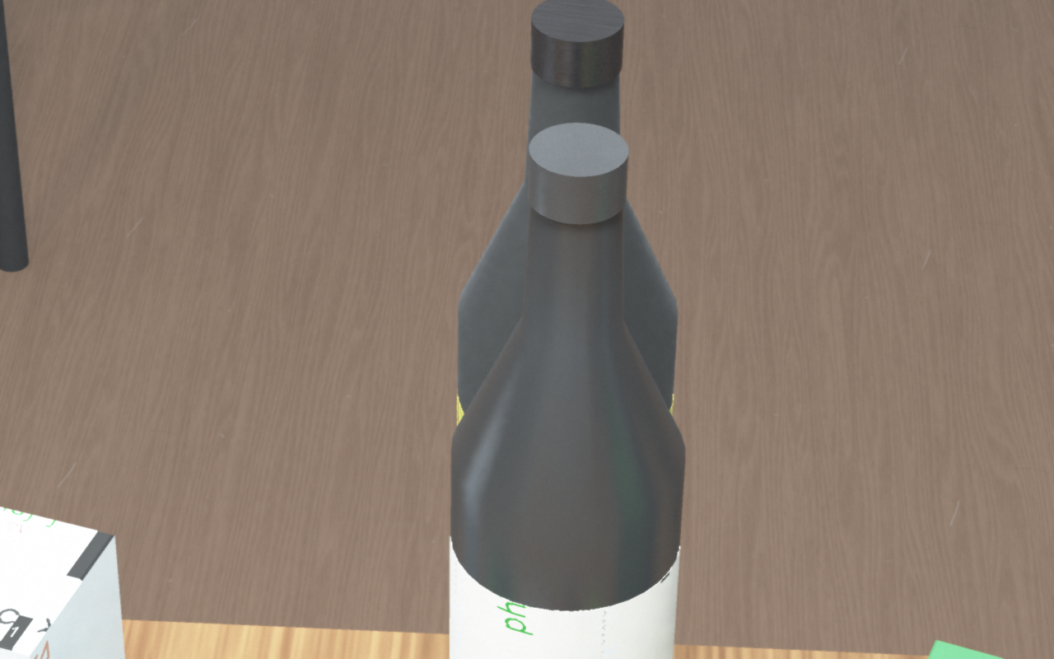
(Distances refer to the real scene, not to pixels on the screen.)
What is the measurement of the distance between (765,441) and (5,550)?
1456mm

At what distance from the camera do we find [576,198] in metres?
0.876

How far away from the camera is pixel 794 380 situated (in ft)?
8.115

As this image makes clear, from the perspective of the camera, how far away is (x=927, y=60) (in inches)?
114.23

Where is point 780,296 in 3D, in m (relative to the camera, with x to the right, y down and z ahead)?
(0.221, -0.028, 2.572)

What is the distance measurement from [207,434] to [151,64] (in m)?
0.590

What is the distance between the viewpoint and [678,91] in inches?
112.05

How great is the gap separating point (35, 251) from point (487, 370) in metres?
1.664

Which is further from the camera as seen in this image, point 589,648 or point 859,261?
point 859,261

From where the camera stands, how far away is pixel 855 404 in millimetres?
2449

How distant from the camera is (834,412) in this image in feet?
8.004

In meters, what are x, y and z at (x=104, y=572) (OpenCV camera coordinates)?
(-0.144, 0.083, 1.006)

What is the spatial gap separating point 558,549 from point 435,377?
1543 millimetres

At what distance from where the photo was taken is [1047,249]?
8.658 ft

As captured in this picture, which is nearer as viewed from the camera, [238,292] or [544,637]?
[544,637]

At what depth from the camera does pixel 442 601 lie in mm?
2240
